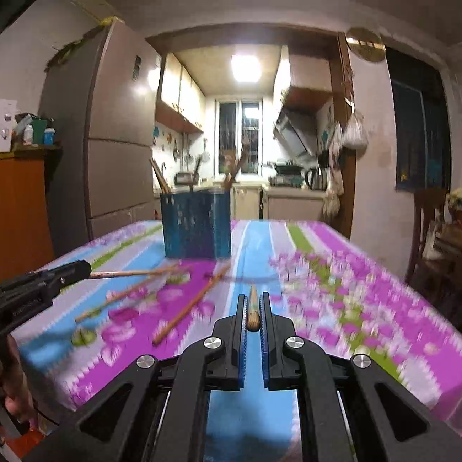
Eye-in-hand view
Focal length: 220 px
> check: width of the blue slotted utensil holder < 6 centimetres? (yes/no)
No
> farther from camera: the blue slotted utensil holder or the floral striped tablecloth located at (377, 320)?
The blue slotted utensil holder
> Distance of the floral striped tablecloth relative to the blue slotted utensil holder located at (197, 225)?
34.9 centimetres
